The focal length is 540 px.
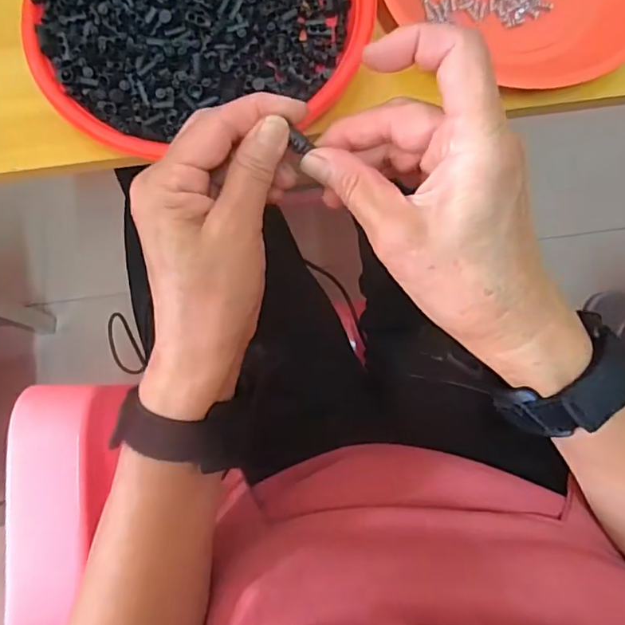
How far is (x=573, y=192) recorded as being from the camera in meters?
0.987

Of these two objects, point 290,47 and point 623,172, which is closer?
point 290,47

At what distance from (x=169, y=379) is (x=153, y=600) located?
11.6 centimetres

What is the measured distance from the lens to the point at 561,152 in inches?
37.86

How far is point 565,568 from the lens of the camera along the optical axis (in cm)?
27.5

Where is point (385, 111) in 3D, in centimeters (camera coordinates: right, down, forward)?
(3.2, -9.0, 23.6)

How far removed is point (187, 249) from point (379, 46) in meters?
0.114

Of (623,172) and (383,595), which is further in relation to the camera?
(623,172)

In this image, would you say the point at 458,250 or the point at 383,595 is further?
the point at 383,595

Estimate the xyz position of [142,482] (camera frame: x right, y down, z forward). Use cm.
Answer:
(-7.8, 7.7, 25.3)

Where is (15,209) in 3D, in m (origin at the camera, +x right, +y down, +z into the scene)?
(-0.471, -0.165, 0.832)

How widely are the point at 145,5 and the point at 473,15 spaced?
23.3cm

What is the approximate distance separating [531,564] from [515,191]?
17.7 cm

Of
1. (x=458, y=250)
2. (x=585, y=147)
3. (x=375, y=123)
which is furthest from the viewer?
(x=585, y=147)

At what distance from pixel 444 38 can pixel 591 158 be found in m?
0.889

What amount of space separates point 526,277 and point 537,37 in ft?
0.811

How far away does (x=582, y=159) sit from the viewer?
96.4 centimetres

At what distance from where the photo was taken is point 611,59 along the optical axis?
35.6 cm

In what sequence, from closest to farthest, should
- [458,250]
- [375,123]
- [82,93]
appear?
[458,250], [375,123], [82,93]

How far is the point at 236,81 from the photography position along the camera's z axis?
361mm

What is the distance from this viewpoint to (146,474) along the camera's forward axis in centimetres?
25.2

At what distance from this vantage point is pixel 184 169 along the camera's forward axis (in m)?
0.227

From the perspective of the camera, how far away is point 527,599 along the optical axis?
0.253 meters
